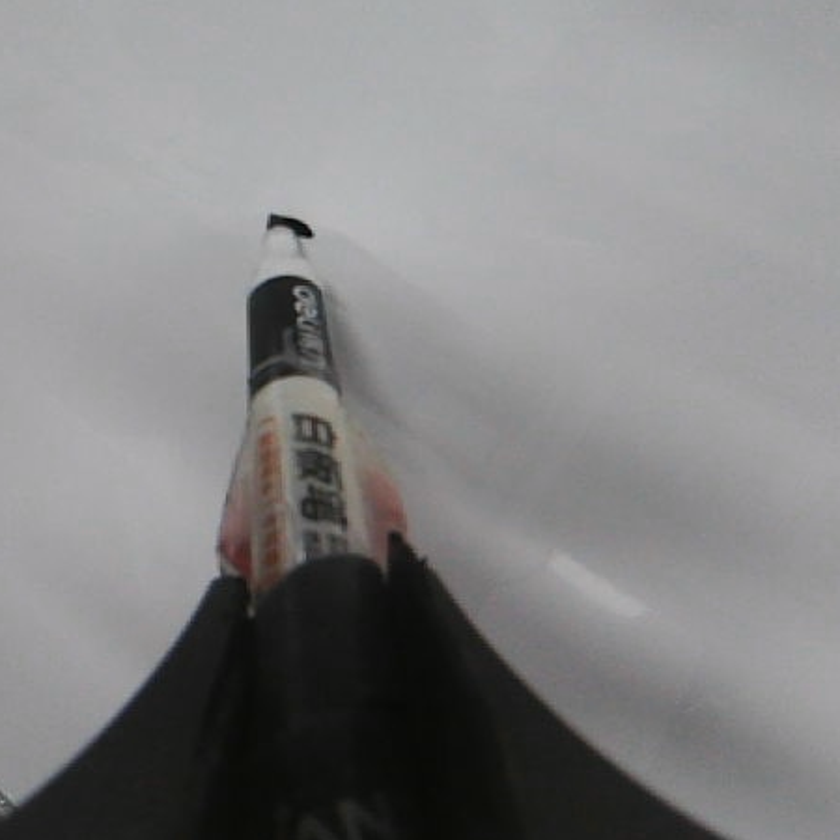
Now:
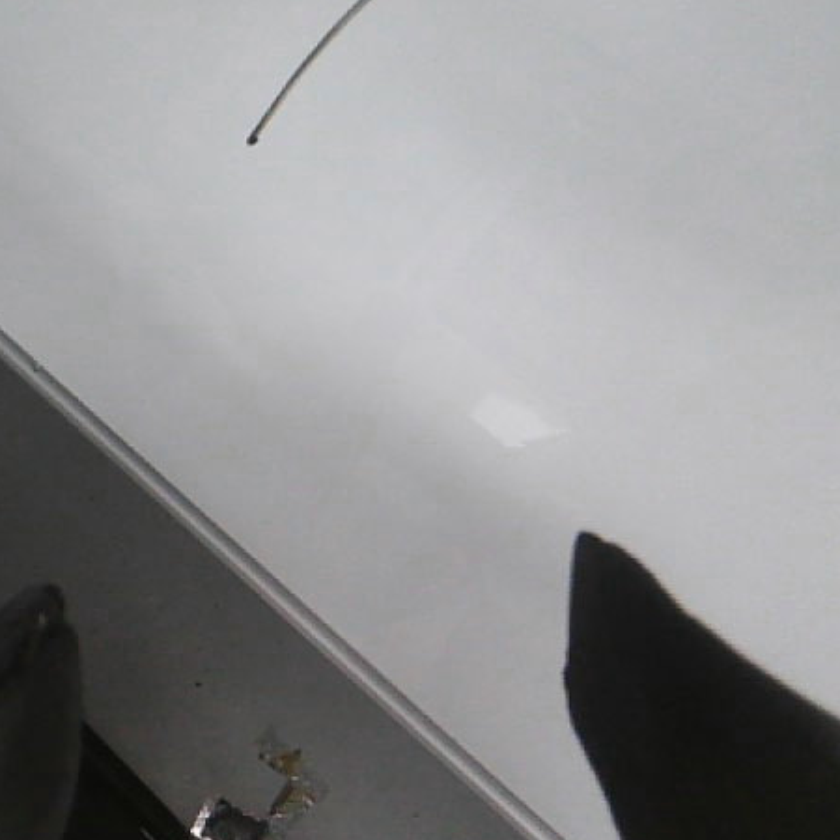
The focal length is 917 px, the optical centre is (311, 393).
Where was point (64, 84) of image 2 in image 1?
out of view
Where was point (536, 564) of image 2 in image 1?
out of view
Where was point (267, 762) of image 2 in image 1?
out of view
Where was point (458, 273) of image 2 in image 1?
hidden
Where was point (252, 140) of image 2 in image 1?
hidden
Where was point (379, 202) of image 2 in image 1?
hidden
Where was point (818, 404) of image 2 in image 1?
out of view
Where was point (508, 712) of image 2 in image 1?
out of view
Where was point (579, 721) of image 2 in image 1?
on the gripper
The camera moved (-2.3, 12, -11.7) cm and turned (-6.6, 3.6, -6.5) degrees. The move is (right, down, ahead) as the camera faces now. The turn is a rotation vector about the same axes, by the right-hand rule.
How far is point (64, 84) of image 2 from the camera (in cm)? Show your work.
In image 1: out of view, so can't triangulate
Depth ≈ 41.5 cm
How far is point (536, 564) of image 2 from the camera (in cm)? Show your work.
In image 1: out of view, so can't triangulate
Depth ≈ 37.7 cm
